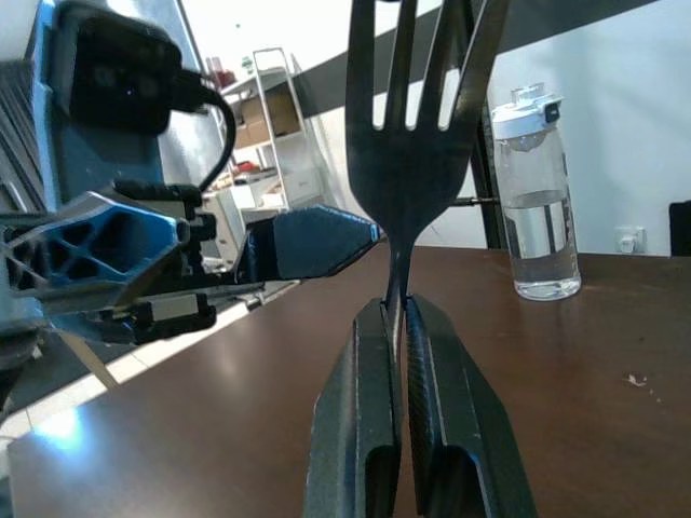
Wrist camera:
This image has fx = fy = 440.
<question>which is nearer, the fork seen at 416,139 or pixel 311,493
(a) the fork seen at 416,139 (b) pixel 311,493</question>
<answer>(b)</answer>
